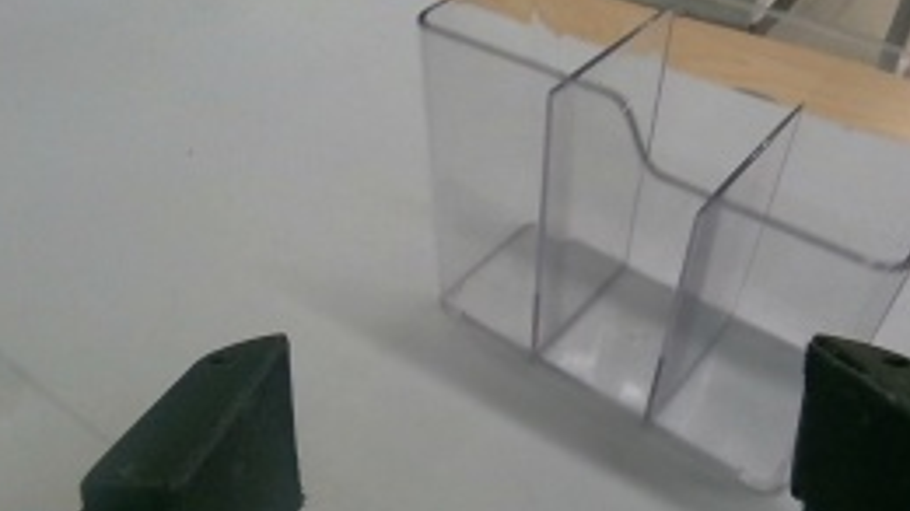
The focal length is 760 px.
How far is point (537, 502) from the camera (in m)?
0.214
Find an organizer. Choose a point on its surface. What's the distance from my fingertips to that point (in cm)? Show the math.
Where the fingertips would meet: pixel (537, 401), depth ≈ 11.2 cm
Organizer: pixel (666, 218), depth ≈ 17.9 cm
Ahead = object depth − fingertip depth = 17.9 − 11.2 = 6.7 cm
Right of the fingertips ≈ 3.6 cm
Down from the fingertips ≈ -3.8 cm
Straight-line distance = √(ahead² + right² + down²) = √(6.7² + 3.6² + (-3.8)²) = 8.5 cm
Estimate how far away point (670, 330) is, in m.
0.202
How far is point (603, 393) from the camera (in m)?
0.239
